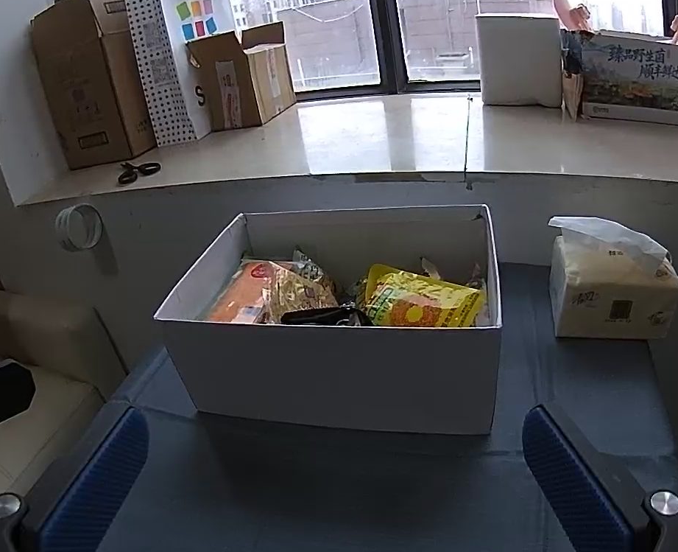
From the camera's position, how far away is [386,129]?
73.6 cm

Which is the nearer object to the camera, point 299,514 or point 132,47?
point 299,514

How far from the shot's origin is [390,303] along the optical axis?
1.372 feet

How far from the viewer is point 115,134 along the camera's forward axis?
0.855 meters

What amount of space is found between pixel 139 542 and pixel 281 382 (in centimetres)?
19.0

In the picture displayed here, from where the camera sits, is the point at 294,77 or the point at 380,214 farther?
the point at 294,77

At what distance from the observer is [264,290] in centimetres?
44.9

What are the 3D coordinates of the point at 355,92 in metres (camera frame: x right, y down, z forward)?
(0.041, -0.449, 1.047)

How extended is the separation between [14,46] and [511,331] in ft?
3.651

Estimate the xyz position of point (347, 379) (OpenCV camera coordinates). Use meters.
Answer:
(0.007, 0.082, 0.353)

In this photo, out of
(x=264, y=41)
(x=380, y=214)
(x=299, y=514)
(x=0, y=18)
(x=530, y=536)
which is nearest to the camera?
(x=530, y=536)

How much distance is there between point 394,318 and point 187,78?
73.3 centimetres

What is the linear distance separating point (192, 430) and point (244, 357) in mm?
116

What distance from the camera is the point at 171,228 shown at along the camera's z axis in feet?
2.309

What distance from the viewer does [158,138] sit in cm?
91.6

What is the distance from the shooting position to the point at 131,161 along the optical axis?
868mm

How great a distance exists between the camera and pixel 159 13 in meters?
0.752

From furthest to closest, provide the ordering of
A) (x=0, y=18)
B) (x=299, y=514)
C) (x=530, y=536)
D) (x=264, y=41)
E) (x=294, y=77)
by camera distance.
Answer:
1. (x=294, y=77)
2. (x=264, y=41)
3. (x=0, y=18)
4. (x=299, y=514)
5. (x=530, y=536)

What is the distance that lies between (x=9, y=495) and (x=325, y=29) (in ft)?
3.760

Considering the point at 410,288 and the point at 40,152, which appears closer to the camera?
the point at 410,288

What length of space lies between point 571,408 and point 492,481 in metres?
0.108

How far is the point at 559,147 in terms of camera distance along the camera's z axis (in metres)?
0.575

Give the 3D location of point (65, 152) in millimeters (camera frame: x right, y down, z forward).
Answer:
(-658, -298, 920)
